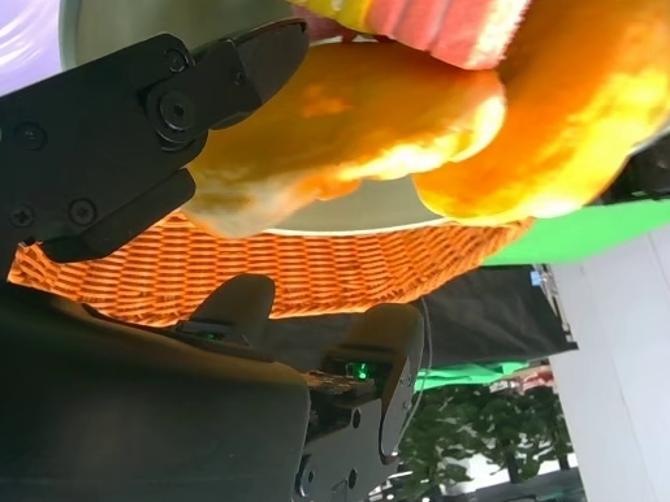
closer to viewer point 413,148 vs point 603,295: point 413,148
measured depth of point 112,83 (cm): 7
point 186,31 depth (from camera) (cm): 16
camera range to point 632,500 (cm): 222
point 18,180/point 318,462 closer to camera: point 18,180
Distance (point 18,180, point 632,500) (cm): 276
